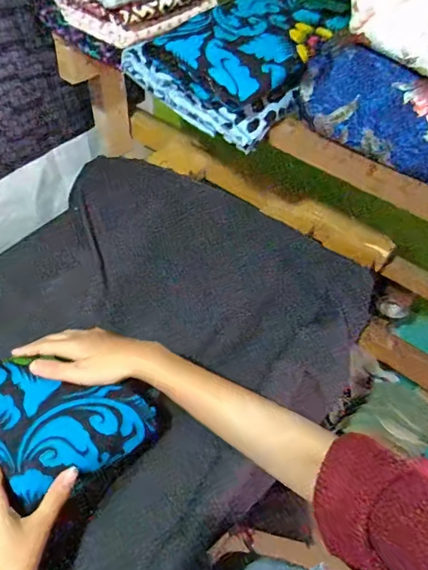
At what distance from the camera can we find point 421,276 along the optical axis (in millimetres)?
688

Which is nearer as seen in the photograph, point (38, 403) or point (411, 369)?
point (38, 403)

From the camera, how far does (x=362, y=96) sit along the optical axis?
0.444m

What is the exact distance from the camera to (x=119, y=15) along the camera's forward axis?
0.518 meters

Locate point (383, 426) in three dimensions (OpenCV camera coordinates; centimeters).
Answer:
(27.2, 22.8, 73.2)

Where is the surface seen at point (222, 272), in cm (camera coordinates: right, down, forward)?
(1.0, -1.7, 60.2)

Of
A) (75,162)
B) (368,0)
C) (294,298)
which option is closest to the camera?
(368,0)

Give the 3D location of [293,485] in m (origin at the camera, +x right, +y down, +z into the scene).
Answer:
(0.072, 0.185, 0.415)

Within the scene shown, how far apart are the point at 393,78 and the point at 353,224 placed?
0.978 feet

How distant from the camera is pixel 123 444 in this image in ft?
1.463

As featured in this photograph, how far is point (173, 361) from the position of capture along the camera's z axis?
1.513 ft

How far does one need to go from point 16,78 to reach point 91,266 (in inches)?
13.89

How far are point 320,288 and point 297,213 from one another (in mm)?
184

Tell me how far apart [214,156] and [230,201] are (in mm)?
123

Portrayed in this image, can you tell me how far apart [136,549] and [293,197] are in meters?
0.550

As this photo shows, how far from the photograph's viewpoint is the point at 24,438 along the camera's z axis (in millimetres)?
414

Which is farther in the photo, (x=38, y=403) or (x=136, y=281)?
(x=136, y=281)

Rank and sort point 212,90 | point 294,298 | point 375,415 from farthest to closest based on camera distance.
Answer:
point 375,415 → point 294,298 → point 212,90

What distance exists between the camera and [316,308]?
1.948 ft

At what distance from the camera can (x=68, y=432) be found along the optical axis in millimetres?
428

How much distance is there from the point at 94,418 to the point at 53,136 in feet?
1.919

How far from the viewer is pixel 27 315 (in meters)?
0.598

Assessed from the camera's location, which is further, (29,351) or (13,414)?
(29,351)
